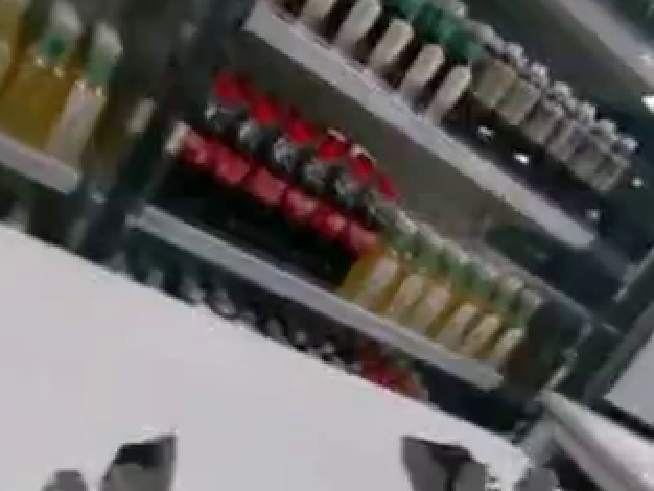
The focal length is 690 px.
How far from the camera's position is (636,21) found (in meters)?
1.44

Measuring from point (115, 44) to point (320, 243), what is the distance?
1.626 feet

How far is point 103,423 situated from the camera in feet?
1.27

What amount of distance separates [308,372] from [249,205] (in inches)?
22.53

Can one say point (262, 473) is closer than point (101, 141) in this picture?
Yes

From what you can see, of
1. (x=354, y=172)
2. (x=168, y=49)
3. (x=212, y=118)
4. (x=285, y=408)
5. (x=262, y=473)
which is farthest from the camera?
(x=354, y=172)

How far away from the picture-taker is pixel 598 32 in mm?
1401

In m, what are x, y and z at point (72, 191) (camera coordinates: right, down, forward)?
(-0.390, -0.083, 1.024)

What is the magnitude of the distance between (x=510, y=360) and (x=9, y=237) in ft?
4.06

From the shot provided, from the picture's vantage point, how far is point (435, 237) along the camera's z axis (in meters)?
1.37

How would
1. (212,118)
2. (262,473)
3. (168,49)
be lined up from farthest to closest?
1. (212,118)
2. (168,49)
3. (262,473)

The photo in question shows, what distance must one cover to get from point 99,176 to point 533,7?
0.97m

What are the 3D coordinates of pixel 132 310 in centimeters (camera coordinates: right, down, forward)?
(-16.1, 5.3, 55.3)

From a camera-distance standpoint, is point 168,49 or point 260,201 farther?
point 260,201

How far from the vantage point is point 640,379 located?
2645 mm

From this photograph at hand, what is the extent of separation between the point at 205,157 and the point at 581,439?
2.814 ft

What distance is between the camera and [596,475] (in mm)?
1275

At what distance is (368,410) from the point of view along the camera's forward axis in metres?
0.68

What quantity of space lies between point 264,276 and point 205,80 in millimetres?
380

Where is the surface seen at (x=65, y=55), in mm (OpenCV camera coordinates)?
(-392, -285, 1010)

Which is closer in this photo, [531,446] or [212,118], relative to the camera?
[212,118]

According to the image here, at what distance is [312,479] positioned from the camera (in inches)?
18.99

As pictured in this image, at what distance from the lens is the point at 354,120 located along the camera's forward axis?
1523 mm
